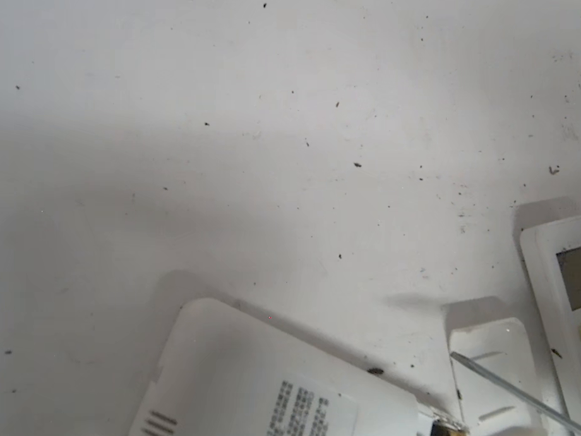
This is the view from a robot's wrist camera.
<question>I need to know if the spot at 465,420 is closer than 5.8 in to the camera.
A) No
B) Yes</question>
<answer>A</answer>
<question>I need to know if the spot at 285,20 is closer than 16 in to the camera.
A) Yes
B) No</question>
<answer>A</answer>
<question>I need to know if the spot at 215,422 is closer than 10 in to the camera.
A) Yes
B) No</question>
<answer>A</answer>
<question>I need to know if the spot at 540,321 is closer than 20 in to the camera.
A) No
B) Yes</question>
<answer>B</answer>
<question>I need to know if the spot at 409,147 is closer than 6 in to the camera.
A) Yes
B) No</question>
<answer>B</answer>
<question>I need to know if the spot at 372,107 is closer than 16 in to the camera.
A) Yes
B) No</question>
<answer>A</answer>
